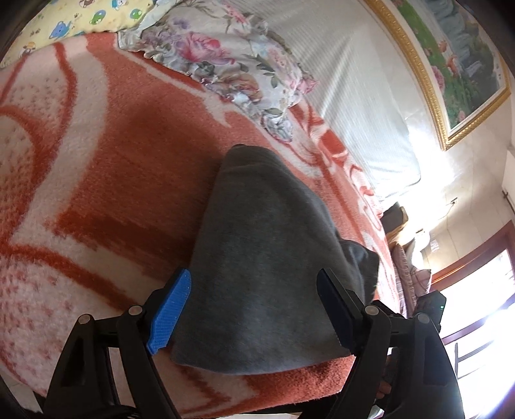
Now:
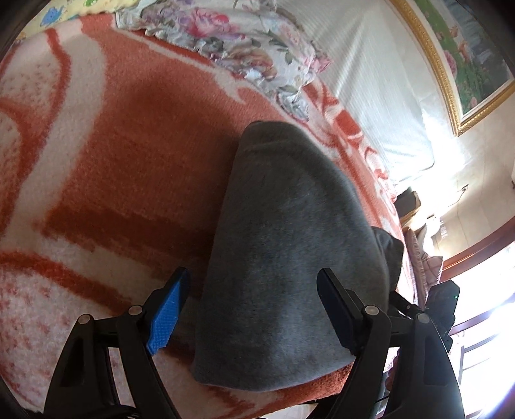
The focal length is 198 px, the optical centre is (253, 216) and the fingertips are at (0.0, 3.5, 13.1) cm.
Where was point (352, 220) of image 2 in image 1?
[315, 232]
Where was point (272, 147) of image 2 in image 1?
[245, 170]
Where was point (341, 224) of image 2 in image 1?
[303, 236]
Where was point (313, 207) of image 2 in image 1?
[277, 220]
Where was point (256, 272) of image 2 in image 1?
[225, 271]
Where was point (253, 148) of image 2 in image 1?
[231, 169]
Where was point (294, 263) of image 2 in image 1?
[259, 266]
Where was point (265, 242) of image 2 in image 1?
[234, 248]
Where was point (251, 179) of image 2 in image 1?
[227, 196]
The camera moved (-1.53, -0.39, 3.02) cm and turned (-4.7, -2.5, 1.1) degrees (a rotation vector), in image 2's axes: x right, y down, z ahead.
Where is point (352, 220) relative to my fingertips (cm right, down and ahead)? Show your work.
In image 1: (315, 232)
Lens distortion: too large to triangulate
Depth ≈ 15.3 cm
Right of the camera ≈ 8.4 cm
Down from the camera ≈ 0.4 cm
From the fingertips = (right, down, depth) − fingertips = (8.4, 0.4, 15.3) − (0.0, 3.5, 13.1) = (8.4, -3.1, 2.2) cm
Between the fingers? no
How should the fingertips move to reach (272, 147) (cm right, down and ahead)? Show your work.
In image 1: (245, 170)
Lens distortion: small
With the camera's turn undone = (245, 170) rotated by (4.7, 2.5, -1.1) degrees = (253, 153)
Shift in x = 253 − 272 = -19 px
Pixels from centre = 253 − 253 = 0 px
Depth = (focal length × move right − pixels from centre × move ahead) ÷ shift = (198 × (-1.53) − 0 × 3.02) ÷ (-19) = (-302.94 − 0) ÷ (-19) = -302.94 ÷ (-19) = 15.9 cm
Right of the camera ≈ 1.6 cm
Down from the camera ≈ -5.8 cm
From the fingertips = (right, down, depth) − fingertips = (1.6, -5.8, 15.9) − (0.0, 3.5, 13.1) = (1.6, -9.3, 2.8) cm
Between the fingers? no
